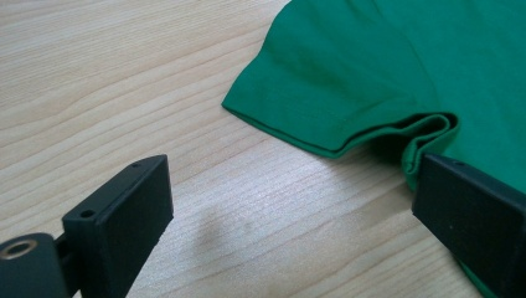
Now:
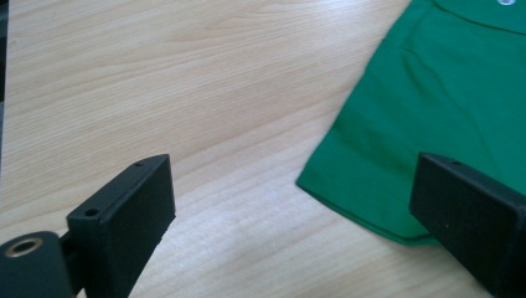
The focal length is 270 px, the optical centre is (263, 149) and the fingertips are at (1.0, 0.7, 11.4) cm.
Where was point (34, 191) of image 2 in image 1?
out of view
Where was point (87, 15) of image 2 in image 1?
out of view
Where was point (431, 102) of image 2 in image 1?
[365, 22]
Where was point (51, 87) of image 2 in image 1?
out of view
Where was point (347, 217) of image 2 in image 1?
[276, 136]
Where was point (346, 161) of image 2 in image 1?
[276, 80]
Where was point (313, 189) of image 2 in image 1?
[239, 109]
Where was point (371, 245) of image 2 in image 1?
[301, 161]
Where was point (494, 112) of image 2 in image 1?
[429, 32]
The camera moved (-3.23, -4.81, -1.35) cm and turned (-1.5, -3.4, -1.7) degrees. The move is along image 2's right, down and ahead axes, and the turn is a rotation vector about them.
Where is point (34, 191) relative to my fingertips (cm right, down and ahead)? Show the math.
In image 1: out of view, so can't triangulate
Depth by eye: about 17.5 cm
Right of the camera: about -15.0 cm
Down from the camera: about 2.8 cm
Offset = (right, down, depth) - fingertips = (-15.0, 2.8, 17.5) - (1.0, 0.7, 11.4) = (-16.0, 2.1, 6.1) cm
Would closing now pinch that exact spot? no
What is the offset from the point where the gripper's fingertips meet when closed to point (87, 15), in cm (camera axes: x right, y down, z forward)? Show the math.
In image 1: out of view, so can't triangulate
Depth by eye: about 24.2 cm
Right of the camera: about -16.0 cm
Down from the camera: about -12.1 cm
Offset = (right, down, depth) - fingertips = (-16.0, -12.1, 24.2) - (1.0, 0.7, 11.4) = (-17.0, -12.8, 12.8) cm
Would closing now pinch that exact spot? no
